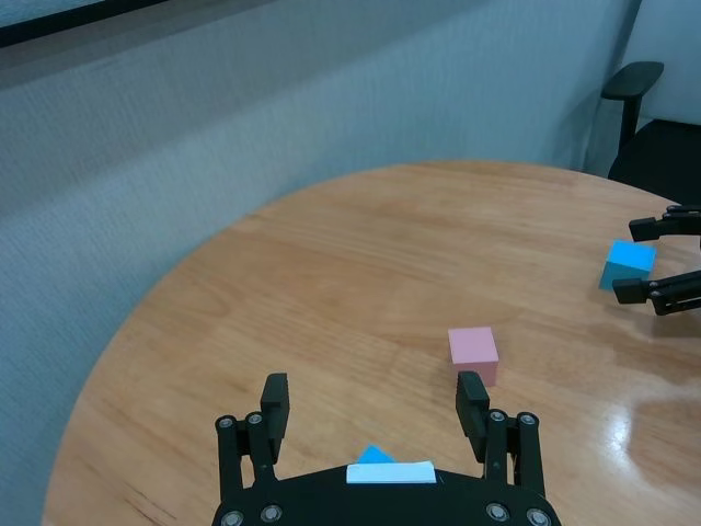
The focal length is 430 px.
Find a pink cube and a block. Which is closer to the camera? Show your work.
Pink cube: at (473, 350), depth ≈ 29.6 cm
Block: at (629, 260), depth ≈ 33.4 cm
Depths: 29.6 < 33.4
Answer: pink cube
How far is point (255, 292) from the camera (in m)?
0.425
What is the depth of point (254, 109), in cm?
49.0
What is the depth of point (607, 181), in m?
0.465
